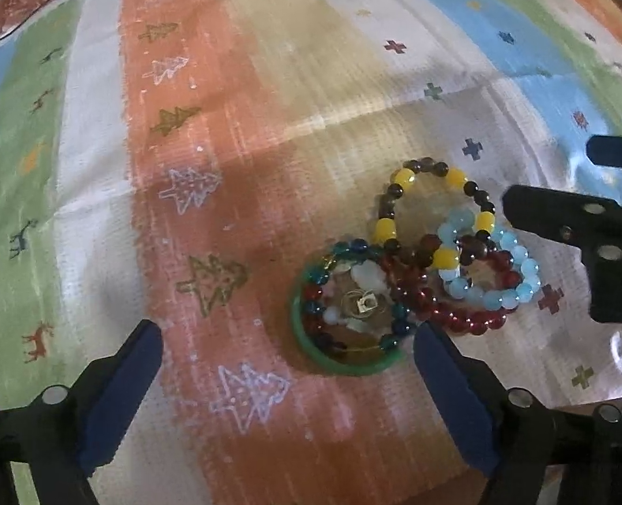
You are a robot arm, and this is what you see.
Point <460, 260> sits 0.181 meters from the camera.
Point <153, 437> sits 0.162 meters from the camera.
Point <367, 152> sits 0.225 meters from the camera.
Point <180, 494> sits 0.150 meters from the camera.
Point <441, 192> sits 0.215 meters from the camera.
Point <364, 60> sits 0.254 meters from the camera.
